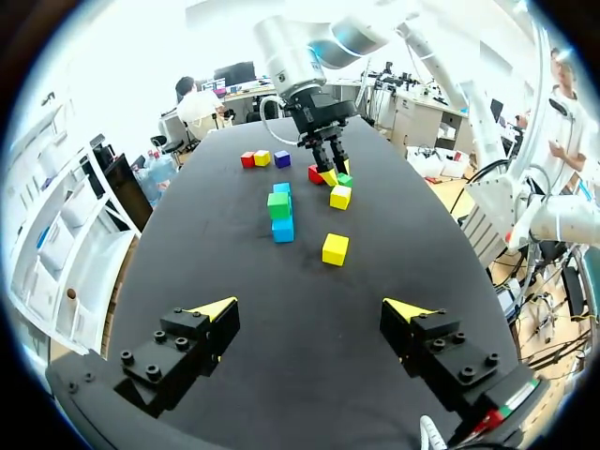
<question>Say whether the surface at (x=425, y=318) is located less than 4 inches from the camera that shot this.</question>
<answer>yes</answer>
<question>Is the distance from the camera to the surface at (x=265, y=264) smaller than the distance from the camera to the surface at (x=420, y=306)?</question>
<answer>no</answer>
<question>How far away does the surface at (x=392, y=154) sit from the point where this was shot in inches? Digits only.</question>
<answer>20</answer>
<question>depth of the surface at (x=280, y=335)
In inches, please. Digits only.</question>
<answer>8</answer>
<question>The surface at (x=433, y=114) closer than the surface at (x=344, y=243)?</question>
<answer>no</answer>
